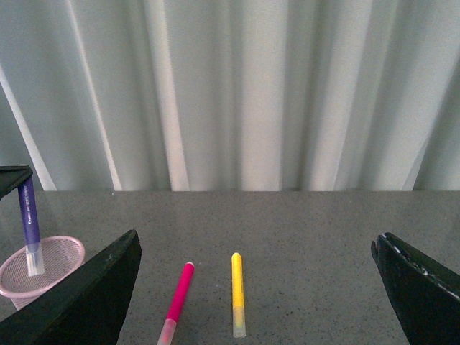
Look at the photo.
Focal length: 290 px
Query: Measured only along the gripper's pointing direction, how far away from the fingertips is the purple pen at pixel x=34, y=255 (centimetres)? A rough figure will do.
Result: Approximately 18 centimetres.
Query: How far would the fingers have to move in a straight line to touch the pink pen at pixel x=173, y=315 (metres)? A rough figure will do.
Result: The gap is 0.32 metres.
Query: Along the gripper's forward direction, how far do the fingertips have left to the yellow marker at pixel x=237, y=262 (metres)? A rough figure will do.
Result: Around 0.24 metres to go.
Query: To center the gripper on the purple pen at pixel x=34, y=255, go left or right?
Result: Left.
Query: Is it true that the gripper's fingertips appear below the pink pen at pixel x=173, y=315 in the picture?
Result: No.
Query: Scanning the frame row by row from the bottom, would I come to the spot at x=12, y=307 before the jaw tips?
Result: Yes.
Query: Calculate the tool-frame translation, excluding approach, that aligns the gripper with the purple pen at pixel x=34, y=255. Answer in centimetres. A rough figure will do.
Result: Shift 26 centimetres to the left and 20 centimetres down.
